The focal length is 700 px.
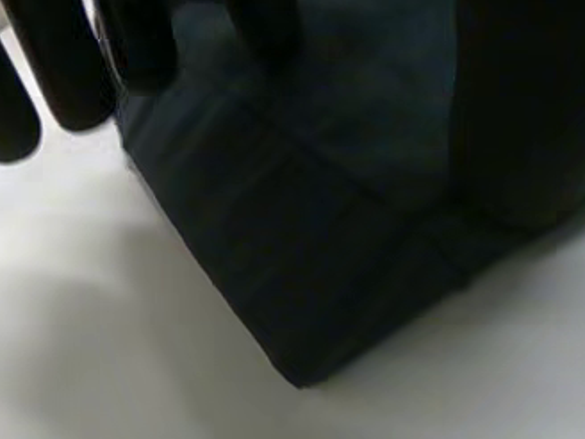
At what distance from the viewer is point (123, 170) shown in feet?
0.706

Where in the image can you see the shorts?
[357, 200]

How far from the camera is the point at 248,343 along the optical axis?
133mm

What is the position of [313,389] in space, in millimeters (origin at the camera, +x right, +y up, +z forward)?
(3, -28, 120)

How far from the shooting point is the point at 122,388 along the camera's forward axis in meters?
0.135

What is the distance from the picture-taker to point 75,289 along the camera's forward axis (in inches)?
6.69

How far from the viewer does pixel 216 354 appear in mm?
134

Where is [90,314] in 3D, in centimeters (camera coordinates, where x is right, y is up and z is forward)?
(-4.7, -2.2, 15.9)

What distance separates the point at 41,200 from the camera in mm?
222

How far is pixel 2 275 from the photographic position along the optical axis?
0.192 metres

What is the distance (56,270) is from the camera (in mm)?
182
